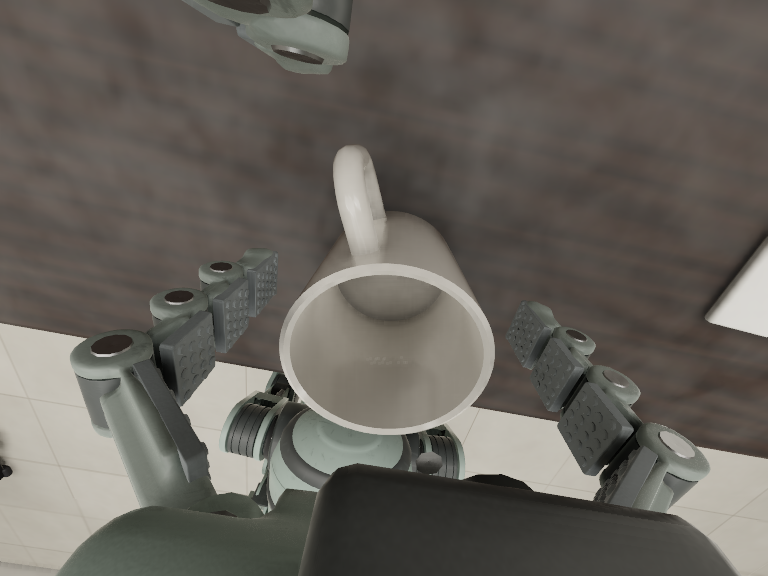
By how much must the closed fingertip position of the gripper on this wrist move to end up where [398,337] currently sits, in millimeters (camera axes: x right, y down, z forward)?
(2, 27, 42)

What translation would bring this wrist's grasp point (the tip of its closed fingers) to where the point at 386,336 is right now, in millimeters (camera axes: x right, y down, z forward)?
(-5, 27, 44)

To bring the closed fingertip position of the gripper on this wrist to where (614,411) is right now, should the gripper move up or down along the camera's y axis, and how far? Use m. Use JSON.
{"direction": "down", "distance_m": 0.032}

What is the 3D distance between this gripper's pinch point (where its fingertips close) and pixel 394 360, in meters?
0.044

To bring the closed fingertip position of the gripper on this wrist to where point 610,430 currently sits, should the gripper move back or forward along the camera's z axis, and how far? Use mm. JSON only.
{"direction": "back", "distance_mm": 62}

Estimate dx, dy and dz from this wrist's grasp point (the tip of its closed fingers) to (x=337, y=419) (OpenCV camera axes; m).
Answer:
(-0.027, 0.053, -0.017)

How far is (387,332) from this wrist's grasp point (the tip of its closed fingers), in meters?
0.054

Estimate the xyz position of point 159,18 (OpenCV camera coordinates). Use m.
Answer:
(-0.106, -0.128, 0.145)

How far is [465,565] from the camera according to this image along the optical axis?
0.019 meters

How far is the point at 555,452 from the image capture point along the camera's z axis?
1422 millimetres

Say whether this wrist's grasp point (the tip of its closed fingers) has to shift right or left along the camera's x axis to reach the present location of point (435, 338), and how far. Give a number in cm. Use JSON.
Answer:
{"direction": "right", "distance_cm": 2.2}

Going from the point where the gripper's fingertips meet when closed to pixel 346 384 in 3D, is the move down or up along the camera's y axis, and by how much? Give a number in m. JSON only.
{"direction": "down", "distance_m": 0.043}

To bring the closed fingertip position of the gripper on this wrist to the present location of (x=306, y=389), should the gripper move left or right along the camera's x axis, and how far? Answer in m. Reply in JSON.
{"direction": "left", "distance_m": 0.039}

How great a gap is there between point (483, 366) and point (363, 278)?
10.0 cm

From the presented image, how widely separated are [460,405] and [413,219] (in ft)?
0.313

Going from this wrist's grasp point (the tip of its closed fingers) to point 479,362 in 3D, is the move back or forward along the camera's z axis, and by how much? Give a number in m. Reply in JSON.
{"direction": "back", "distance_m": 0.029}

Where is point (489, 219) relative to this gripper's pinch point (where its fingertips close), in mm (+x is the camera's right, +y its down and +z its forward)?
(56, -44, 32)

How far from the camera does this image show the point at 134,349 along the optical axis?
0.073 meters

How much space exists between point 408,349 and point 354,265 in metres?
0.092

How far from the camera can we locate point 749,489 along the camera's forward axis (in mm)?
1483
